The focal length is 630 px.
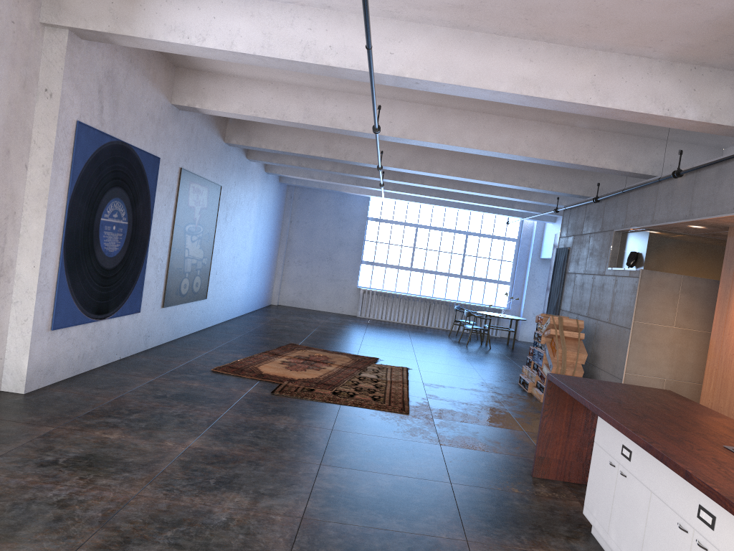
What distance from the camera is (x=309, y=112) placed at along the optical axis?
8740mm

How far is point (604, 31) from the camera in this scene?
17.8 ft

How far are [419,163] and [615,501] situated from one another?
8.35 metres

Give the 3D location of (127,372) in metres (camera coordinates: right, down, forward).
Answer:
(-3.18, 0.99, 7.56)

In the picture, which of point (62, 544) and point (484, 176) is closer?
point (62, 544)

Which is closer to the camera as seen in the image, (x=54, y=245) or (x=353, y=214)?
(x=54, y=245)

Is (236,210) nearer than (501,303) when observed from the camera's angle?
Yes

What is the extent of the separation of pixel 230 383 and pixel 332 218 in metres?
11.7

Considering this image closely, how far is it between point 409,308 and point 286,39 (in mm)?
13414

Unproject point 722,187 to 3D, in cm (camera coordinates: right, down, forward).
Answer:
(342, -106, 660)

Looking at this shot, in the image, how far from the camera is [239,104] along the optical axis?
8.73m

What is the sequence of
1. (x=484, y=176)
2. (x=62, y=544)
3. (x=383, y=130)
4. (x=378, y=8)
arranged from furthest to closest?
(x=484, y=176)
(x=383, y=130)
(x=378, y=8)
(x=62, y=544)

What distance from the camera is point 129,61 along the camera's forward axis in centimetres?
728

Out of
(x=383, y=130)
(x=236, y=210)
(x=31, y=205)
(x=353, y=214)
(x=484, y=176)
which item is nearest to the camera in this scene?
(x=31, y=205)

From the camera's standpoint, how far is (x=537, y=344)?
10579 millimetres

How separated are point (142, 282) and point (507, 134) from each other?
539 cm

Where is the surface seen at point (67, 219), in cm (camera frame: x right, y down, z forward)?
(-329, -71, 638)

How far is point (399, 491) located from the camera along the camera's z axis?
4.95 metres

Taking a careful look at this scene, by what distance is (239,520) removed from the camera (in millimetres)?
4019

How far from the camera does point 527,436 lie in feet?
23.9

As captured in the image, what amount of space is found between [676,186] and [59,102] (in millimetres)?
6823

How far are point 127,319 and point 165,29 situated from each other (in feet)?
13.0

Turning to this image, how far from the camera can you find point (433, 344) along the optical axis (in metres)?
14.9
